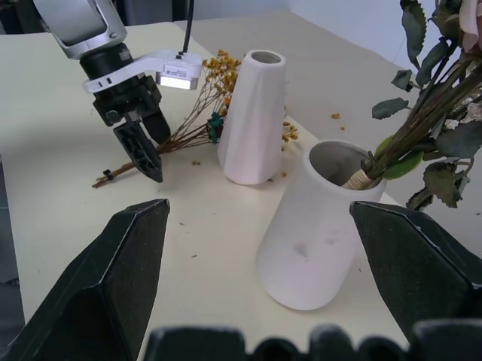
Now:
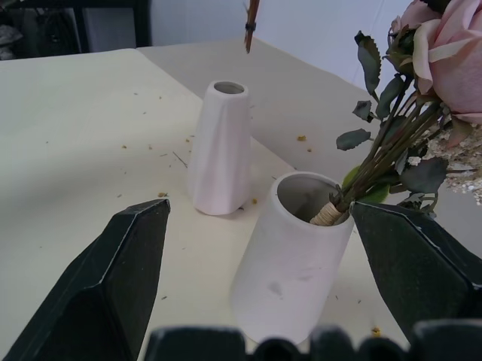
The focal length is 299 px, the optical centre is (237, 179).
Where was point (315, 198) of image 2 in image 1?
[346, 167]
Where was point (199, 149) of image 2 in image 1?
[234, 118]
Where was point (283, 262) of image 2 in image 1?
[311, 225]
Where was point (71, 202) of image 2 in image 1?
[112, 165]
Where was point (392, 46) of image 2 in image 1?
[439, 6]
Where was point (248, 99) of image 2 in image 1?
[284, 70]
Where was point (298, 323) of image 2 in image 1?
[321, 287]
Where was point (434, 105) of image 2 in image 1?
[478, 68]
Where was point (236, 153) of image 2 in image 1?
[270, 124]
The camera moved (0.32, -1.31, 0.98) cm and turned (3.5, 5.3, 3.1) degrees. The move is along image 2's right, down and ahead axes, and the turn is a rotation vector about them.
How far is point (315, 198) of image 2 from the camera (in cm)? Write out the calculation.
In image 1: (346, 167)
Lens distortion: small
With the camera's turn undone = (346, 167) rotated by (-3.5, -5.3, -3.1) degrees = (315, 180)
Shift in y = 180 - 198 = -18 px
Pixels from centre = 180 - 179 = 1 px
Depth = (focal length · move down - pixels from centre · move ahead) / shift = (299 · (-1.31) - 1 · 0.98) / (-18) = (-391.69 - 0.98) / (-18) = -392.67 / (-18) = 21.8 cm
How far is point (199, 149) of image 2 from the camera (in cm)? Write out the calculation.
In image 1: (234, 118)
Lens distortion: small
With the camera's turn undone = (234, 118) rotated by (-3.5, -5.3, -3.1) degrees = (204, 138)
Shift in y = 138 - 149 = -11 px
Pixels from centre = 138 - 179 = -41 px
Depth = (focal length · move down - pixels from centre · move ahead) / shift = (299 · (-1.31) - (-41) · 0.98) / (-11) = (-391.69 - (-40.18)) / (-11) = -351.51 / (-11) = 32.0 cm
